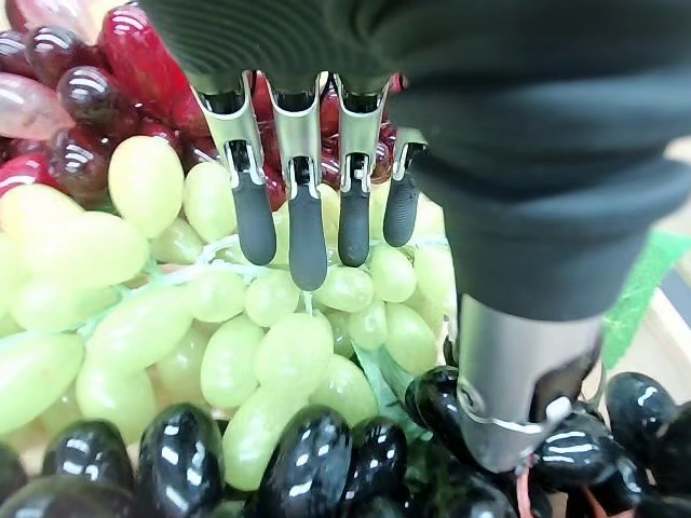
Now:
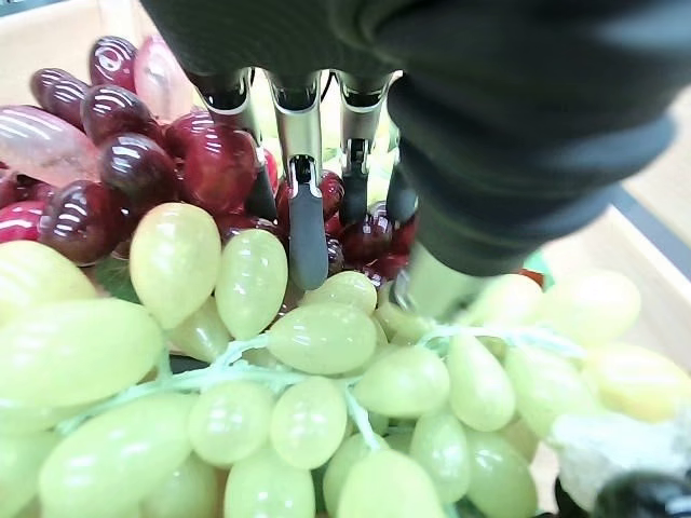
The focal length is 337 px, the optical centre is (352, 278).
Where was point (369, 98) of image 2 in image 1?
on the gripper
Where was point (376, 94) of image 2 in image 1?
on the gripper
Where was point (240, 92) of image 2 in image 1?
on the gripper
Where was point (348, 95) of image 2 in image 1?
on the gripper
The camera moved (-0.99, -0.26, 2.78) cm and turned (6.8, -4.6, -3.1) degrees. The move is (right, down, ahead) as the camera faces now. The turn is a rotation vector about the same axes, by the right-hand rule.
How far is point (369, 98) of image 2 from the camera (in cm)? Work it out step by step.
In image 1: it moves with the camera, so can't triangulate
Estimated depth: about 11.3 cm
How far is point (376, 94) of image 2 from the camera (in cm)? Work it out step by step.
In image 1: it moves with the camera, so can't triangulate
Estimated depth: about 11.2 cm
